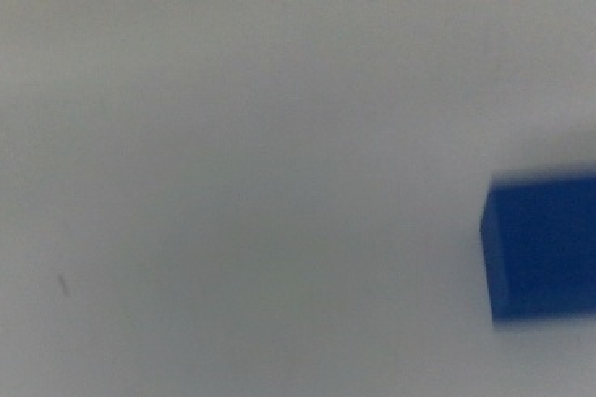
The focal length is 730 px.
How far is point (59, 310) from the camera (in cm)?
36.4
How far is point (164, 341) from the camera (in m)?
0.35
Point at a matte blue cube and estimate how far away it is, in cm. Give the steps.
Position in the image: (562, 245)
Opposite edges: (553, 177), (573, 315)
Size in pixels = √((573 − 553)² + (315 − 177)²) = 139 px
Actual size ≈ 5.9 cm
Distance from the camera = focal length × actual size / size in pixels = 730 × 5.9 / 139 = 31.0 cm
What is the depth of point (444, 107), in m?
0.36
